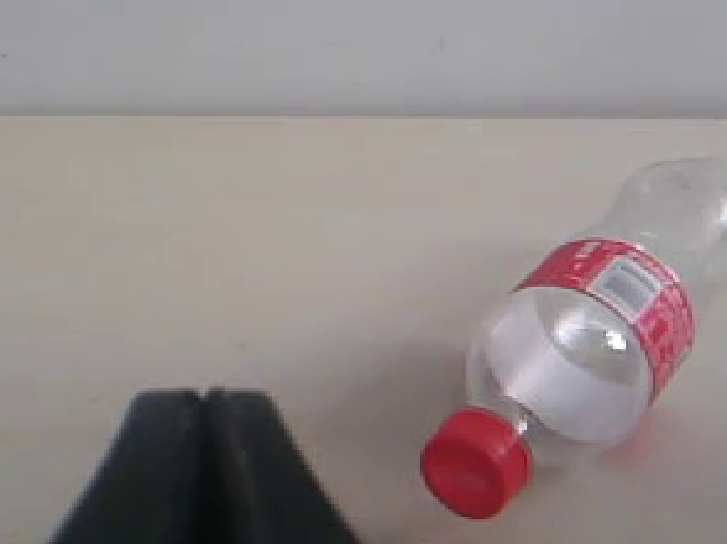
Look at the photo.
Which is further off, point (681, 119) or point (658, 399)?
point (681, 119)
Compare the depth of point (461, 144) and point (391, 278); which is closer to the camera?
point (391, 278)
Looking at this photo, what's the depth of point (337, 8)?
0.686 m
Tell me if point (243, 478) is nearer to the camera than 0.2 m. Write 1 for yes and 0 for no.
1
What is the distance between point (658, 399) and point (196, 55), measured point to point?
0.324 m
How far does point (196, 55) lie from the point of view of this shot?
0.686 m
